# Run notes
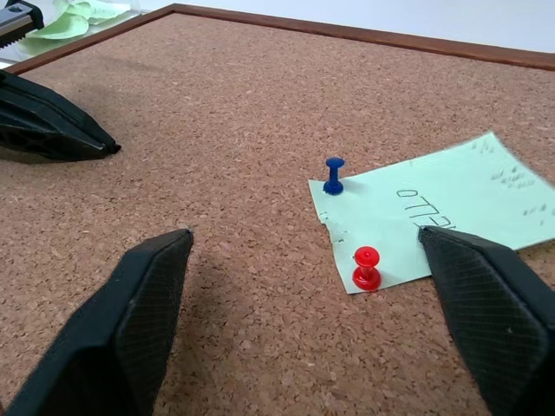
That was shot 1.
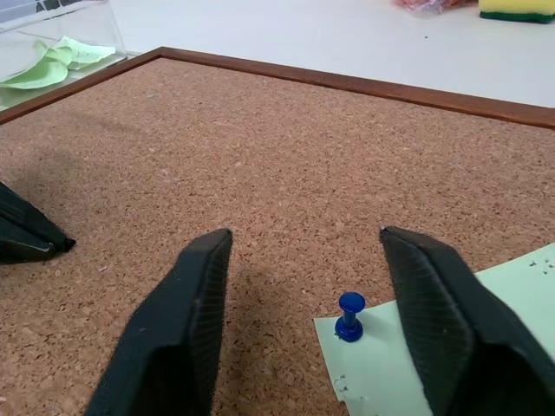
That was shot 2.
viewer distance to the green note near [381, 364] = 86 mm
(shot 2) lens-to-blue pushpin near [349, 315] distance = 87 mm
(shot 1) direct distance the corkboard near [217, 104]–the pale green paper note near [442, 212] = 128 mm
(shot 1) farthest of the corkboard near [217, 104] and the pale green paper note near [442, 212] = the corkboard
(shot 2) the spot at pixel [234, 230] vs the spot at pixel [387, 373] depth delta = 44 mm
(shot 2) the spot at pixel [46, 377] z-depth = 93 mm
